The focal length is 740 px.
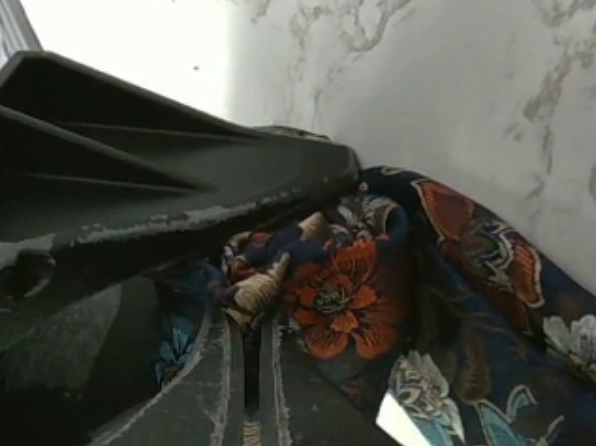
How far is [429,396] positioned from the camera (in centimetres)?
15.7

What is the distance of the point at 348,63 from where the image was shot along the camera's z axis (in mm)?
166

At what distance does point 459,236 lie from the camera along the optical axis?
0.458 ft

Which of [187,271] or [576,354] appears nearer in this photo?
[576,354]

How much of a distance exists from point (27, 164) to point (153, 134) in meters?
0.029

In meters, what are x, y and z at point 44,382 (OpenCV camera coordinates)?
(-0.055, 0.034, 0.156)

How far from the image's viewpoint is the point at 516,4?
118mm

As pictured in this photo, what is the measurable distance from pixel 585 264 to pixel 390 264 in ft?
0.125

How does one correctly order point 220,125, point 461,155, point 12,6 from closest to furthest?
point 461,155 < point 220,125 < point 12,6

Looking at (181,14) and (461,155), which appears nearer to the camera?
(461,155)

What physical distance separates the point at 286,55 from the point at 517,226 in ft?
0.280

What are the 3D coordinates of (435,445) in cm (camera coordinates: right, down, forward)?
(3.0, 4.8, 16.1)

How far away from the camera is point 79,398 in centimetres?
15.4

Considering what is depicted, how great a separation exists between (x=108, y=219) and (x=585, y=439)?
0.092m

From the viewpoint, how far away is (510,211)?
132mm

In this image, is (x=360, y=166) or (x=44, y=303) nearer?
(x=44, y=303)

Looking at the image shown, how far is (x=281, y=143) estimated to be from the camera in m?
0.167

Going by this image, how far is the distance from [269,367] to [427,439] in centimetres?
6.9

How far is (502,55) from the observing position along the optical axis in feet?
0.405

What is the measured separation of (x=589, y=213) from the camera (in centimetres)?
11.6

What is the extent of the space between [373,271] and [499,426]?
3.6 centimetres

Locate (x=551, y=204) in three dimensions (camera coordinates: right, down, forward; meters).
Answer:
(0.042, -0.003, 0.123)

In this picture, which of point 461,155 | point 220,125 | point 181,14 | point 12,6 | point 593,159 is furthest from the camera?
point 12,6
